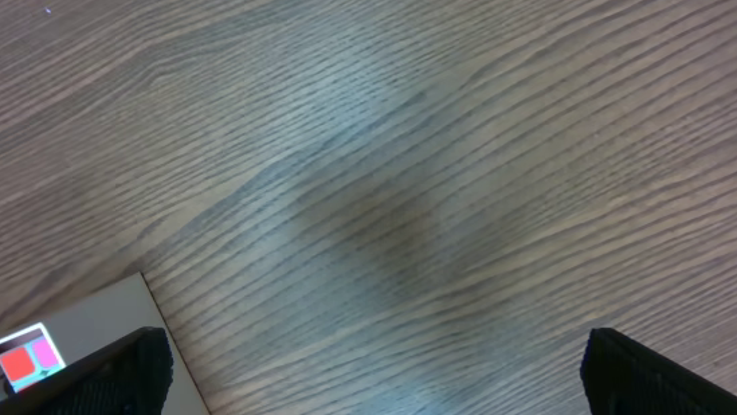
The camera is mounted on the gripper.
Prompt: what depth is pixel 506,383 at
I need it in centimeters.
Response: Around 30.1 centimeters.

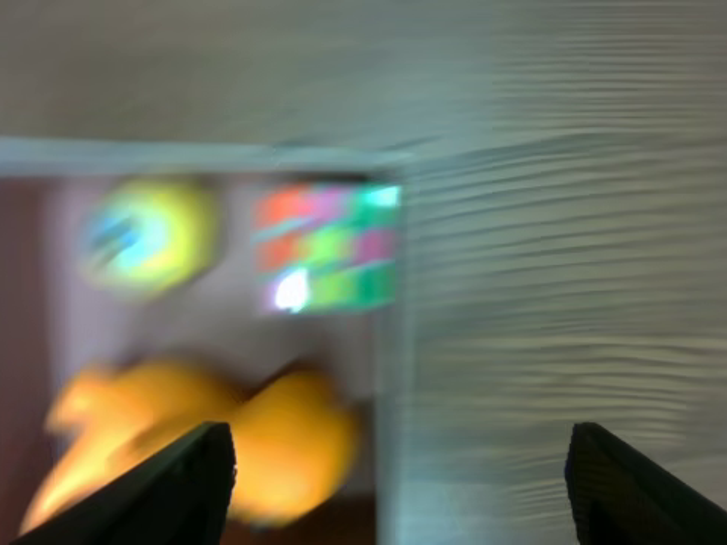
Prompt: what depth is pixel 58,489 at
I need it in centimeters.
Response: Around 23.8 centimeters.

